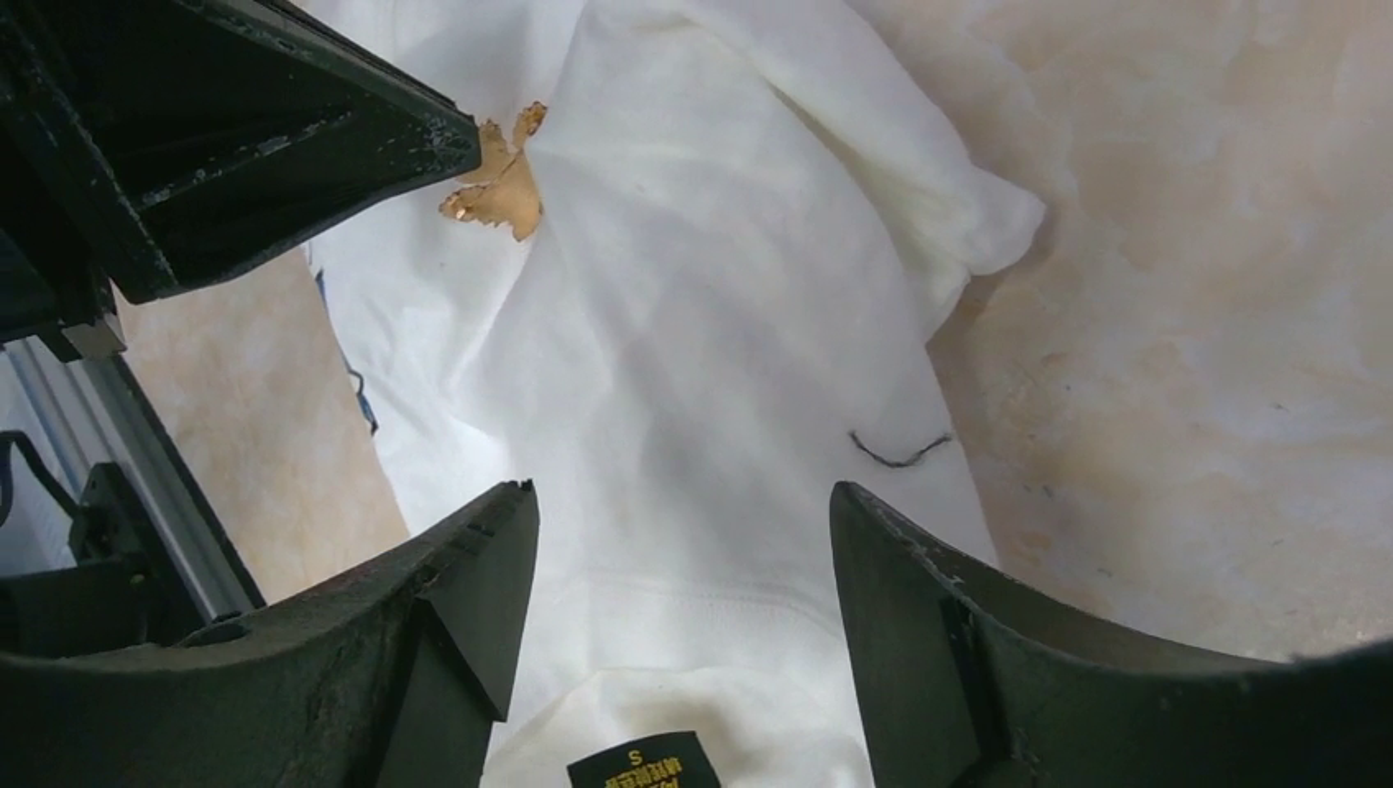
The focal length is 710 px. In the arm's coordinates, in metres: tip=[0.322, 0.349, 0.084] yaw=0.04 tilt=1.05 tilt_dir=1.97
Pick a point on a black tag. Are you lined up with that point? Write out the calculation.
Black tag: at (659, 751)
Going straight down, the gripper lands at: (733, 491)
Gap right in the picture ≈ -0.031 m
Gap up in the picture ≈ -0.073 m
Picture right, in the arm's axes = (cos(yaw), sin(yaw)) = (cos(0.04), sin(0.04)) = (0.999, 0.040)
Picture up, in the arm's axes = (-sin(yaw), cos(yaw)) = (-0.040, 0.999)
Move = gap right × picture right + gap up × picture up = -0.031 × (0.999, 0.040) + (-0.073) × (-0.040, 0.999) = (-0.028, -0.074) m
Target = tip + move = (0.322, 0.349) + (-0.028, -0.074) = (0.294, 0.275) m
Distance to move = √((-0.028)² + (-0.074)²) = 0.079 m
Lined up (within 0.02 m)? 0.079 ≥ 0.02, so no
